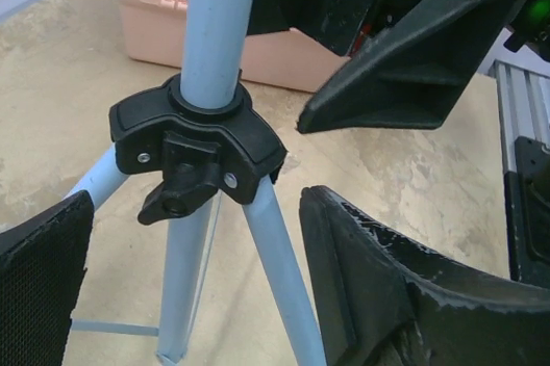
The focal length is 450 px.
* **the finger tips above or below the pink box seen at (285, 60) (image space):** below
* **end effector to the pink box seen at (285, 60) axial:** 35.8 centimetres
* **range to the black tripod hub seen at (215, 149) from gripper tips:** 1.8 centimetres
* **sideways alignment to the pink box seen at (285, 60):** 8.3 centimetres to the right
